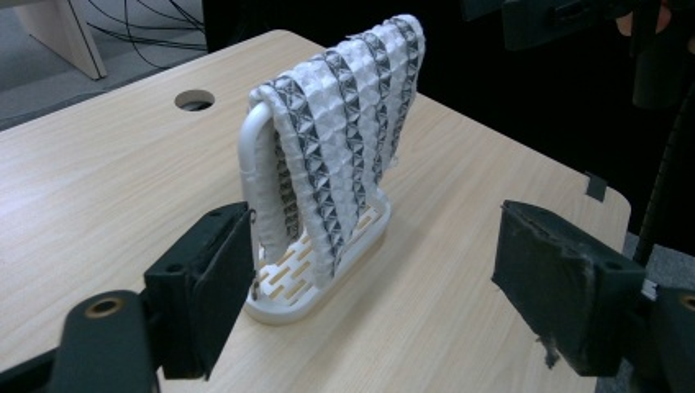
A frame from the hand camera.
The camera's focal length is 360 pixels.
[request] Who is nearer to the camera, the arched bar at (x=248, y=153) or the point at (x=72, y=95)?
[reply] The arched bar at (x=248, y=153).
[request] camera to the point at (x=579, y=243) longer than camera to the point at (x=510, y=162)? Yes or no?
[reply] No.
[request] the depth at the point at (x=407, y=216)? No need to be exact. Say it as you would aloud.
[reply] Three hundred seventy-four millimetres.
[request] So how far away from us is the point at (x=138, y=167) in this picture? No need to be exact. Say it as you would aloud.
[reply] Three hundred sixty-nine millimetres.
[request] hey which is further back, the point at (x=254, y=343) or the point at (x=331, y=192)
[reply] The point at (x=254, y=343).
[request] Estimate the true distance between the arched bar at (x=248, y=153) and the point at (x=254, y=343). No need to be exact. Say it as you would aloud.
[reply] One hundred seventy-six millimetres.
